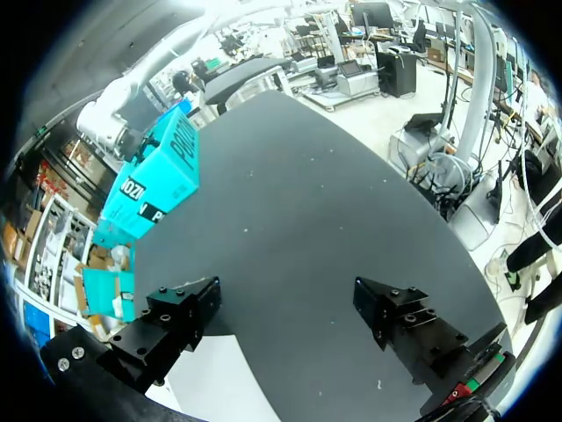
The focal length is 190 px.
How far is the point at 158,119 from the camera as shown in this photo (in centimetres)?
116.7

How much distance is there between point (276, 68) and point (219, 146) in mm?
1014

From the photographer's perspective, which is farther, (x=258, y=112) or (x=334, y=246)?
(x=258, y=112)

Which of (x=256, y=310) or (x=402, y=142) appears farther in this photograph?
(x=402, y=142)

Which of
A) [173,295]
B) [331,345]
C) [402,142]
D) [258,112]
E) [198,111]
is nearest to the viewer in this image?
[173,295]

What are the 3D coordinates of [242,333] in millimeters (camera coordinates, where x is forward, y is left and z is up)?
(228, 64, -171)

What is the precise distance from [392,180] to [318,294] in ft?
0.703

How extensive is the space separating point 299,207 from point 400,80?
219.7 centimetres

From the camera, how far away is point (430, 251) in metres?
0.196

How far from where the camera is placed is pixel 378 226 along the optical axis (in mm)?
243

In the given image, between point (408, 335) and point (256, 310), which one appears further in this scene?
point (256, 310)

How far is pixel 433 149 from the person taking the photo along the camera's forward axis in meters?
0.729

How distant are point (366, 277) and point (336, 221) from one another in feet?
0.307

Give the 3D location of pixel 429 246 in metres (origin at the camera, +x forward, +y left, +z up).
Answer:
(0.199, -0.199, -0.042)

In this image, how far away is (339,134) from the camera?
0.367 m

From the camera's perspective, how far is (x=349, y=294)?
0.212m

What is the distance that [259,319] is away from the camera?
23.3 cm

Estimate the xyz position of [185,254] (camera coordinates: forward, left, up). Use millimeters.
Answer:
(342, 211, -79)

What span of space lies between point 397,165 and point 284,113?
0.843 meters

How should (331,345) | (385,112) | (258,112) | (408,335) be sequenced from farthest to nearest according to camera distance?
(385,112) → (258,112) → (331,345) → (408,335)

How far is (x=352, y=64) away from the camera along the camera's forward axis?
138.2cm

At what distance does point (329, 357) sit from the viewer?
178 mm

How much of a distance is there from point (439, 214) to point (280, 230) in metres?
0.258
